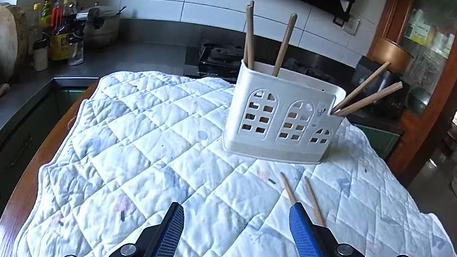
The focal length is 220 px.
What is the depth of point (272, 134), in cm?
34.2
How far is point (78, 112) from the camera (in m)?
0.332
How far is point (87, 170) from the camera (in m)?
0.253
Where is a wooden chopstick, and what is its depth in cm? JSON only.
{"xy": [274, 73], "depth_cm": 28.1}
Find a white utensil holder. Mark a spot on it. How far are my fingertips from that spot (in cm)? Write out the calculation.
Where the fingertips would meet: at (236, 208), depth ≈ 13.1 cm
White utensil holder: at (280, 118), depth ≈ 32.3 cm
Ahead = object depth − fingertip depth = 32.3 − 13.1 = 19.2 cm
Right of the fingertips ≈ 6.6 cm
Down from the fingertips ≈ -8.5 cm
Total distance = √(ahead² + right² + down²) = √(19.2² + 6.6² + (-8.5)²) = 22.0 cm
